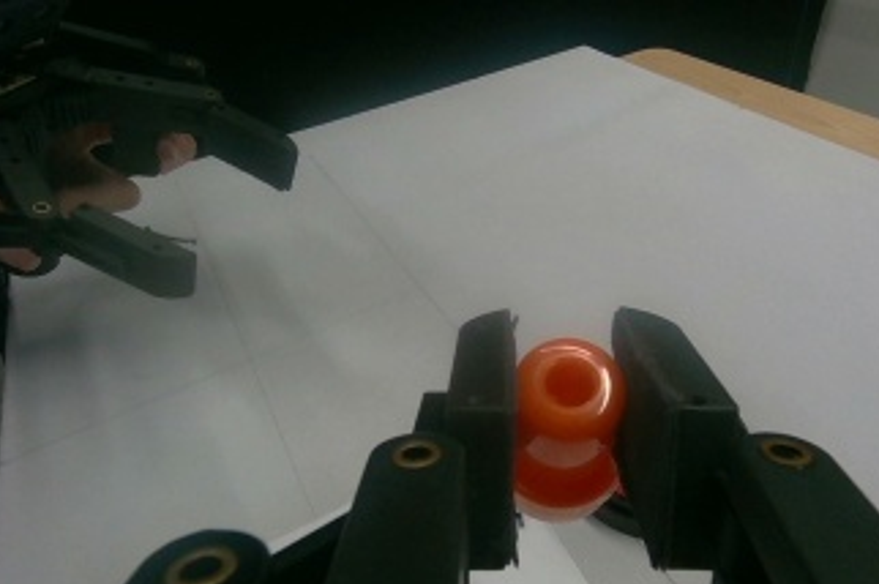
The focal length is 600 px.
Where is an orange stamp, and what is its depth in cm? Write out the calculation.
Position in the image: (566, 424)
Edge pixels: (566, 520), (571, 340)
Size in pixels = √((571 - 566)² + (520 - 340)²) = 180 px
Real size ≈ 2.9 cm
Distance = focal length × real size / size in pixels = 600 × 2.9 / 180 = 9.7 cm
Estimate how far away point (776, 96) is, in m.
0.498
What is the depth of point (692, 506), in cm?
7.5
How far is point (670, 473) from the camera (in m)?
0.075
